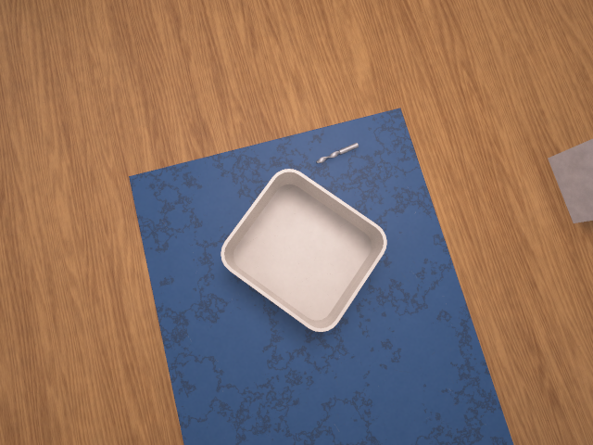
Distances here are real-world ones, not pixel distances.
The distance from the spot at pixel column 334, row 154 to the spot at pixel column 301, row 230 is 0.163m.
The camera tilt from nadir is 8 degrees.
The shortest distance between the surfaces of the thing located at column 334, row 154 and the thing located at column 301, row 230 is 0.054m.
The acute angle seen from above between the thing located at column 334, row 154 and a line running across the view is 24 degrees.
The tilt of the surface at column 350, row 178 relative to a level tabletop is 0 degrees.
